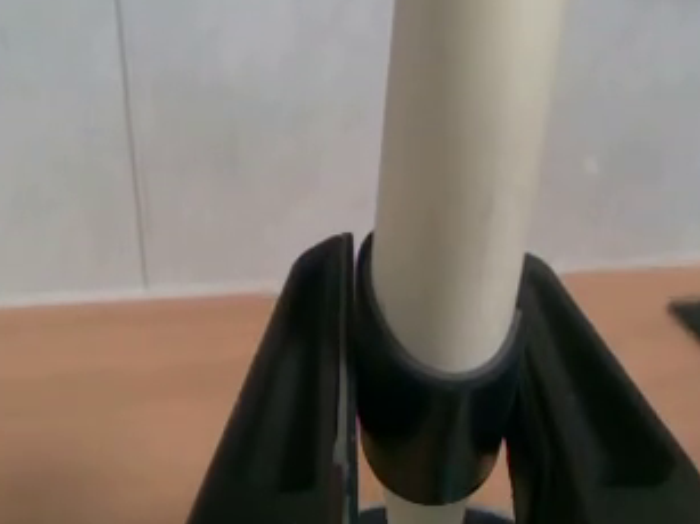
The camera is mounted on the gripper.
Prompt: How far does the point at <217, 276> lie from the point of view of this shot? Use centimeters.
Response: About 65.5cm from the camera.

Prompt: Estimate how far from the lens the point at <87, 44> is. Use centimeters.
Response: About 52.4cm.

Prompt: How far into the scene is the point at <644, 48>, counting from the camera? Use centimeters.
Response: Its depth is about 61.9cm.

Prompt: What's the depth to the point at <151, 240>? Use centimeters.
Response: Maybe 62.3cm.

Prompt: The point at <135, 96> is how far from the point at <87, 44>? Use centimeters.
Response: roughly 4.8cm

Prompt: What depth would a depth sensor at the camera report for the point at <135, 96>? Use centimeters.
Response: 55.2cm.

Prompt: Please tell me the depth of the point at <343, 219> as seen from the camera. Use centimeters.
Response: Roughly 64.7cm from the viewpoint.

